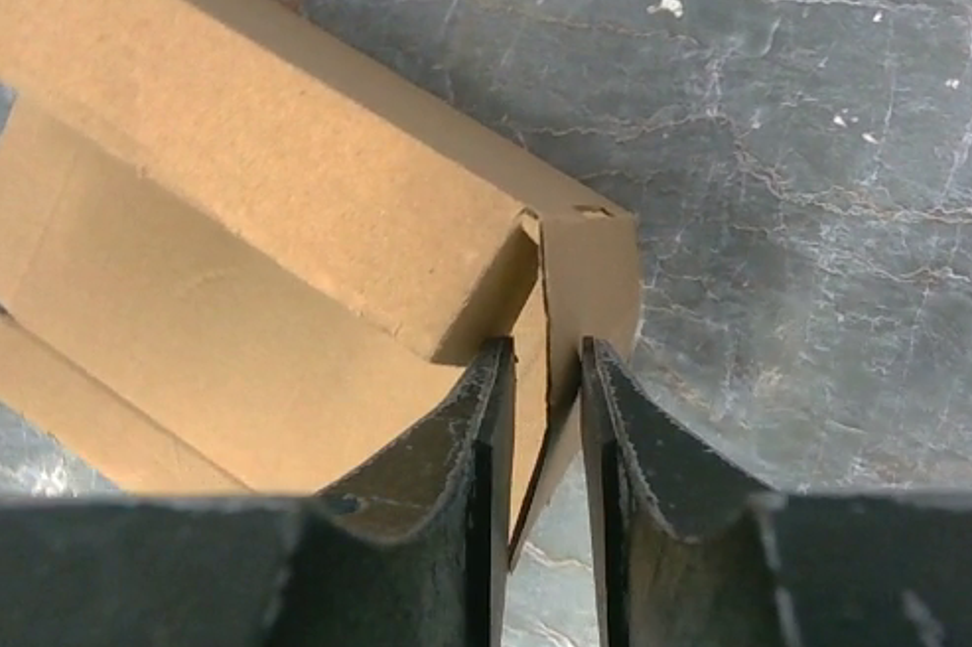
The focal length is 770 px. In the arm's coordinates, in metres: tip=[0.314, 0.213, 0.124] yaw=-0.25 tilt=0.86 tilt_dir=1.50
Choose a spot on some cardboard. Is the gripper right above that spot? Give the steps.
Cardboard: at (247, 308)
Going straight down, the gripper lands at: (613, 304)
Error right in the picture: about -0.134 m
Error up in the picture: about -0.003 m
Picture right, in the arm's axes = (cos(yaw), sin(yaw)) = (cos(-0.25), sin(-0.25)) = (0.969, -0.247)
Picture up, in the arm's axes = (-sin(yaw), cos(yaw)) = (0.247, 0.969)
Move = error right * picture right + error up * picture up = -0.134 * (0.969, -0.247) + (-0.003) * (0.247, 0.969) = (-0.131, 0.030) m
New position = tip + move = (0.314, 0.213) + (-0.131, 0.030) = (0.183, 0.243) m
Distance to move = sqrt((-0.131)^2 + 0.030^2) = 0.134 m
Lined up (within 0.02 m)? 0.134 >= 0.02, so no
